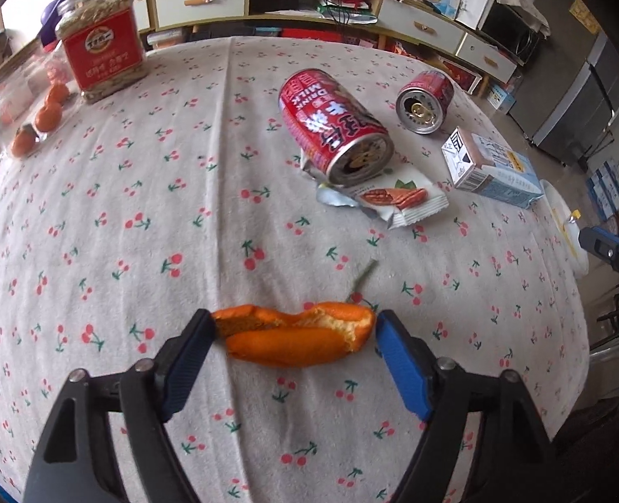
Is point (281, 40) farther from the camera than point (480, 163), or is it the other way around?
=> Point (281, 40).
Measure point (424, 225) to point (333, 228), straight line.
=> ~6.9 cm.
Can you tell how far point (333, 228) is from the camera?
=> ~15.4 cm.
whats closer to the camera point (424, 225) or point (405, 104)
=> Point (424, 225).
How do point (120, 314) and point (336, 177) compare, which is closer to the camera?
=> Point (120, 314).
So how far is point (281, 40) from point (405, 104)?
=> ~21.7 cm.
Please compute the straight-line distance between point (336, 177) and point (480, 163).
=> ~12.6 cm.
